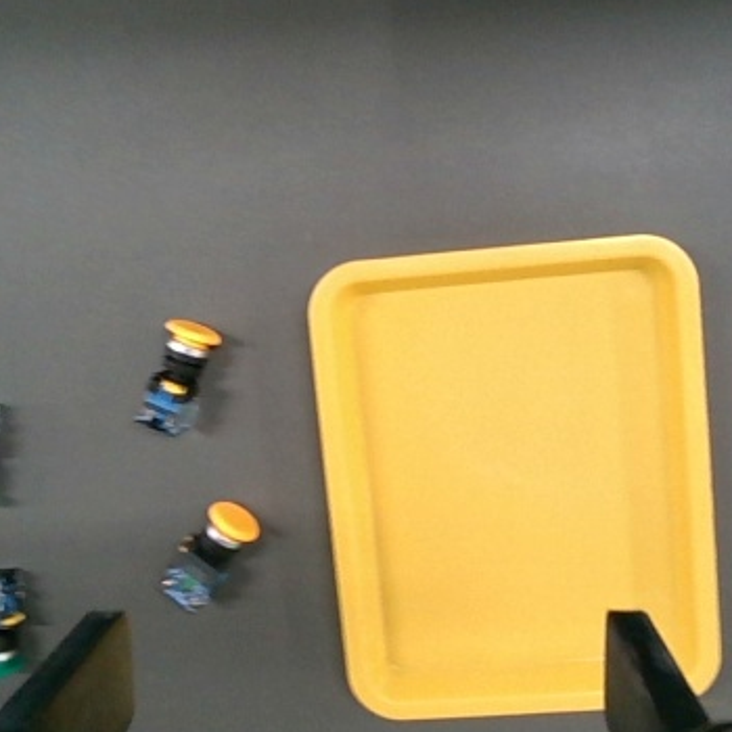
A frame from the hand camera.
1. Is the yellow tray @ (513, 392) narrow enough to fit between fingers with a 0.5 metres opening?
yep
2. Reply with right or left: which side of the orange-yellow-capped button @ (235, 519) is the yellow tray @ (513, 392) on in the image?
right
3. In the image, to move the yellow tray @ (513, 392) to the orange-yellow-capped button, is the direction down or up?
down
